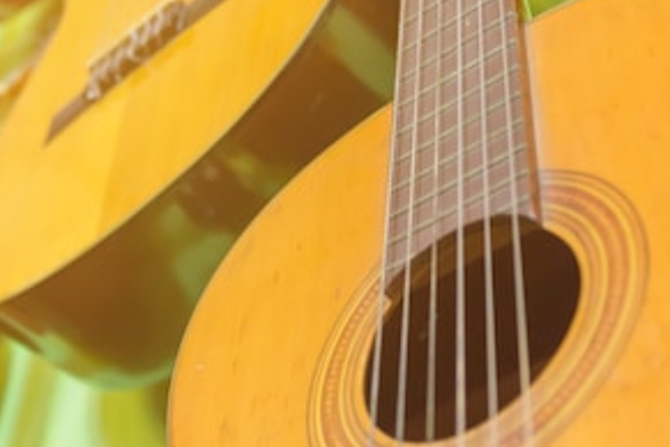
What depth would a depth sensor at the camera report for the guitar soundhole at (x=475, y=319)? In inches, please. 28.9 inches
How long is the guitar soundhole at (x=475, y=319) from one end to the other? In inches, please. 3.7 inches
